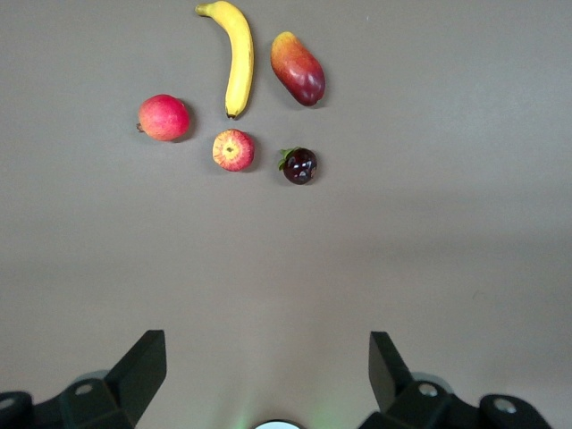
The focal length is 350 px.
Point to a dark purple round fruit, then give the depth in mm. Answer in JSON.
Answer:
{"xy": [301, 164], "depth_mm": 568}

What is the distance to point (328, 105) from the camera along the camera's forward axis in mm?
599

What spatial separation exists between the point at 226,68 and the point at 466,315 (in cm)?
63.3

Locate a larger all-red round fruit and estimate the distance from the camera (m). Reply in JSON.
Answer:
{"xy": [165, 117], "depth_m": 0.552}

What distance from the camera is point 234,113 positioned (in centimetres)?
58.4

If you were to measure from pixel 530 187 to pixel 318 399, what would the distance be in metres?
0.566

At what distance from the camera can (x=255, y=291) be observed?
66.7 cm

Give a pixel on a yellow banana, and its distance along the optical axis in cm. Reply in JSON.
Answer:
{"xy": [239, 58], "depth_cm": 55.6}

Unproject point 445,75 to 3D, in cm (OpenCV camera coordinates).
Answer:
(26.4, -24.1, 57.9)

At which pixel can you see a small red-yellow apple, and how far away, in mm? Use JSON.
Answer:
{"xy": [233, 148], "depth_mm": 558}

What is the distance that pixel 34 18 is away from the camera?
598 mm

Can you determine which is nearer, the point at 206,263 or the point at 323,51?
the point at 323,51

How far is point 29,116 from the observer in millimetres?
628

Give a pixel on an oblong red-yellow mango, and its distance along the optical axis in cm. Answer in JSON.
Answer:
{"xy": [299, 68], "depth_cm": 53.9}

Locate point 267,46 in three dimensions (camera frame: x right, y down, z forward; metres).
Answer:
(-0.036, -0.294, 0.587)

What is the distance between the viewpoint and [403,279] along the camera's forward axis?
64.7 cm

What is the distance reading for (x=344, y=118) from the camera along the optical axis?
1.973 ft

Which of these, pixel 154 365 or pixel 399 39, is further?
pixel 399 39

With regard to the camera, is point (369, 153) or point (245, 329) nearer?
point (369, 153)

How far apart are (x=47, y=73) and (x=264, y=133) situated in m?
0.402

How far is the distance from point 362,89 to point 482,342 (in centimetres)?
52.6

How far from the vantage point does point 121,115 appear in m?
0.621
